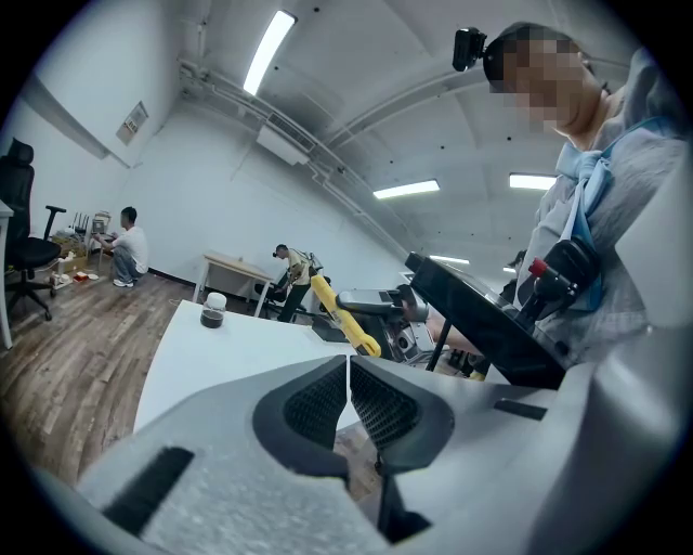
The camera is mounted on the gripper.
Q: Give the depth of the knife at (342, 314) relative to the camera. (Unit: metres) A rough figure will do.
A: 0.21m.
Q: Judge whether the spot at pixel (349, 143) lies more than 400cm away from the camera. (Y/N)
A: N.
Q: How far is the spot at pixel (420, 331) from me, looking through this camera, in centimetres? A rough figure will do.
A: 22cm.
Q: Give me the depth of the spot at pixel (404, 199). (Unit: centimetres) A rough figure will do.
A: 384cm.
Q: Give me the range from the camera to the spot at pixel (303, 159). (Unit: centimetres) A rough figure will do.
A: 247cm.
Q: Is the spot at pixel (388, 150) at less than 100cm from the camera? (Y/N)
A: N.
